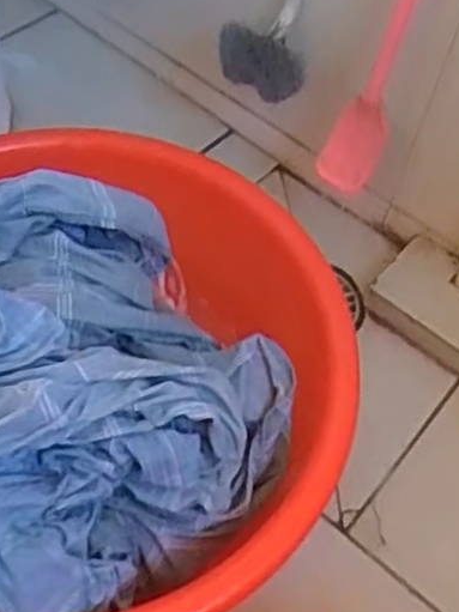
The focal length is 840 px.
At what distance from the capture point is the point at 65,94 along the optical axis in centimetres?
106.6

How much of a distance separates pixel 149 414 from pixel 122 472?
1.59 inches

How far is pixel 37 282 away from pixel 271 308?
292mm

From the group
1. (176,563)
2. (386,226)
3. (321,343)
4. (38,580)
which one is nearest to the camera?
(38,580)

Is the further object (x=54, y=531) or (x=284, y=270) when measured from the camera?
(x=284, y=270)

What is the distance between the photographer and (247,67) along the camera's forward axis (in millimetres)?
774

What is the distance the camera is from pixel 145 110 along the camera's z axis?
1066 mm

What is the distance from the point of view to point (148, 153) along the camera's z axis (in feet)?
2.499

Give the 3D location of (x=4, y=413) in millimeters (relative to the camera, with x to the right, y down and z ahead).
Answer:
(-129, 61, 502)

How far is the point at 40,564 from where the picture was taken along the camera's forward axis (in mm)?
535

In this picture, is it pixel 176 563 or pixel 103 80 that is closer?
pixel 176 563

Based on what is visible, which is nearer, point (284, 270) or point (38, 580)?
point (38, 580)

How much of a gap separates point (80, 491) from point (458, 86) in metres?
0.492

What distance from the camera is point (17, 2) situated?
3.371 ft

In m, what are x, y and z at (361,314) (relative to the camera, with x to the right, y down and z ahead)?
(0.135, 0.008, 0.869)

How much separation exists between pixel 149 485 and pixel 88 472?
0.044 m

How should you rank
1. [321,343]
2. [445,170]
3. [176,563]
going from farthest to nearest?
[445,170]
[321,343]
[176,563]

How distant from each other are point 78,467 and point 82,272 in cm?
13.2

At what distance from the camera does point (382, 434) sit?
800 millimetres

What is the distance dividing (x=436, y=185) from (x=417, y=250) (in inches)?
2.84

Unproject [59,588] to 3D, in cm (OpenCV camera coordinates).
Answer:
(-10.2, 16.8, 54.0)

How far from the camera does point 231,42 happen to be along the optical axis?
0.793m

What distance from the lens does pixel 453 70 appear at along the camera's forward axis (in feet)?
2.470
